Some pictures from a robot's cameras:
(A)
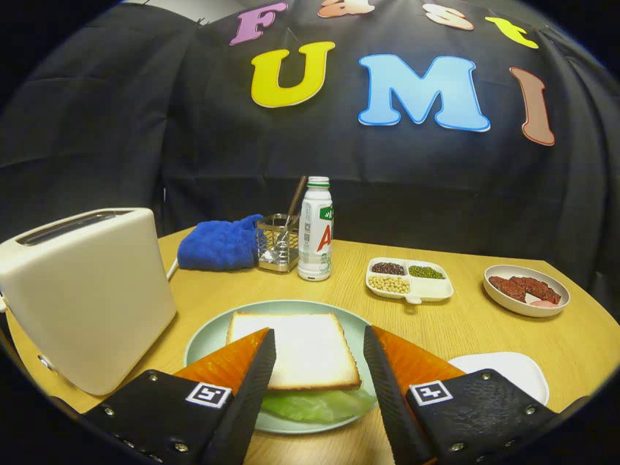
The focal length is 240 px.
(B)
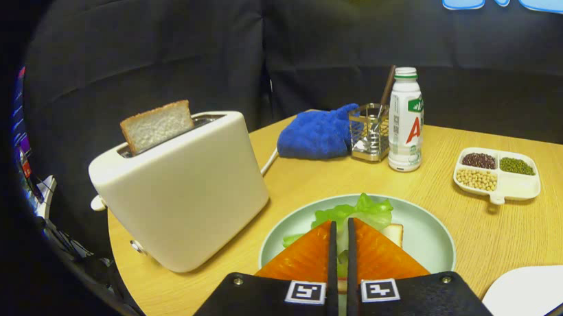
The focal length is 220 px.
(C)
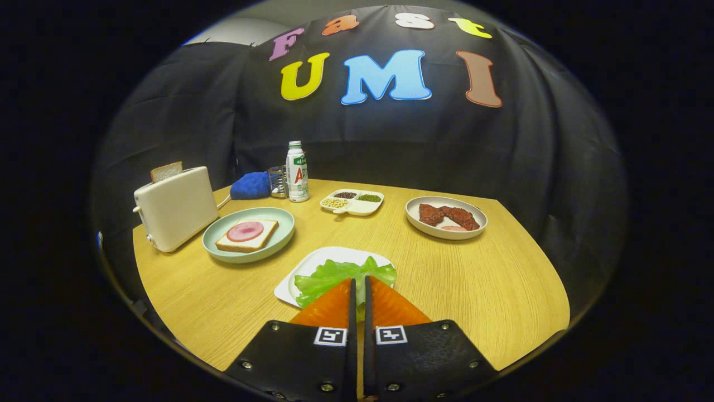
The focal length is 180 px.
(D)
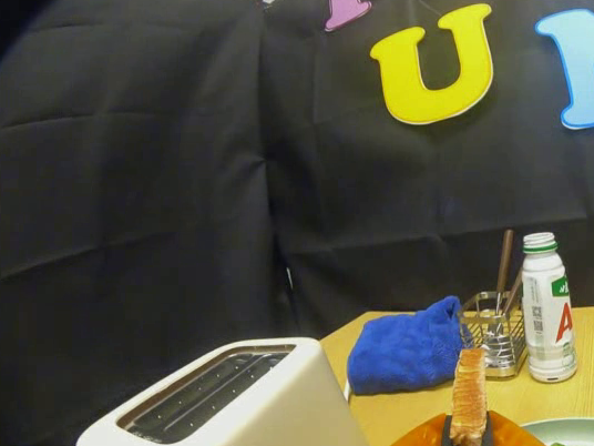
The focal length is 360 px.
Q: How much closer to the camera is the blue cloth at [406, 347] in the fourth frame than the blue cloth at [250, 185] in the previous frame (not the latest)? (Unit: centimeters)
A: 12.2 cm
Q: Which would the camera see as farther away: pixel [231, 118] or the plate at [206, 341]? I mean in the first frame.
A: Pixel [231, 118]
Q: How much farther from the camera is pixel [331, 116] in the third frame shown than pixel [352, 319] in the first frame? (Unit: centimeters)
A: 39.9 cm
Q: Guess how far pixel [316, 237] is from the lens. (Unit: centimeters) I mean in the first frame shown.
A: Approx. 40.7 cm
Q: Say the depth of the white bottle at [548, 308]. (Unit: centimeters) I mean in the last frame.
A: Approx. 30.6 cm
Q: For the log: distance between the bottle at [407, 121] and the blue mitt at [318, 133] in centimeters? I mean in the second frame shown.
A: Approx. 19.1 cm
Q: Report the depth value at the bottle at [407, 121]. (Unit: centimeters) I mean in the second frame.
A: Approx. 31.5 cm
